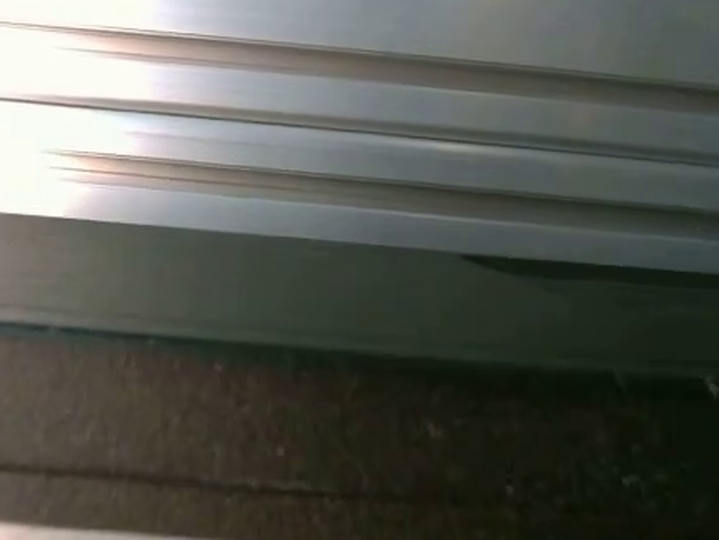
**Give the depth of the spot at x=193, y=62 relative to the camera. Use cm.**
21.0

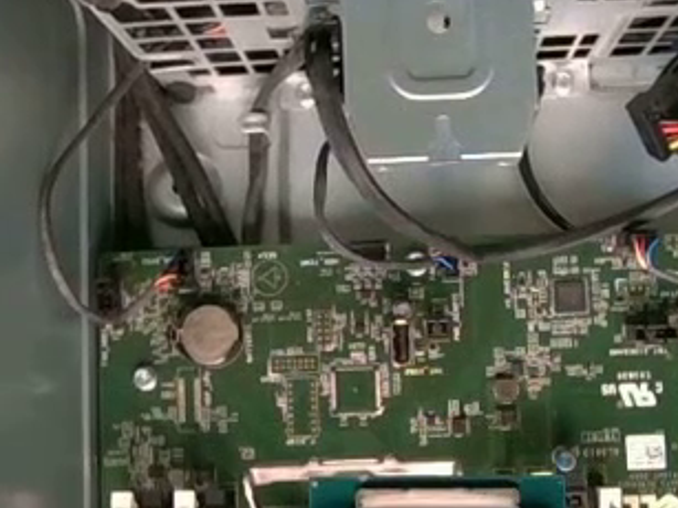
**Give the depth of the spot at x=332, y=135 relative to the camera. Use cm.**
23.2

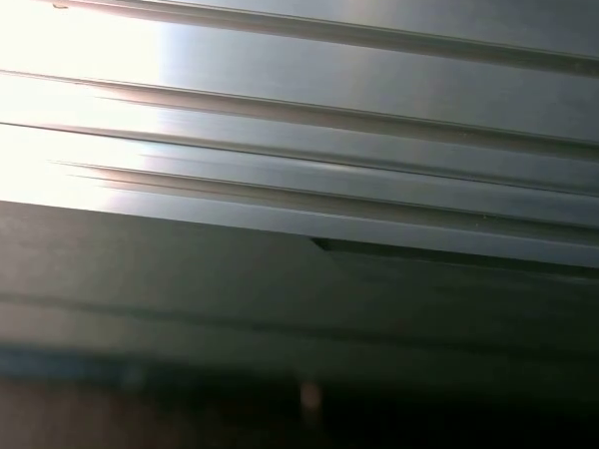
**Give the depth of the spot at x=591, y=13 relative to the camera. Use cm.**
17.9

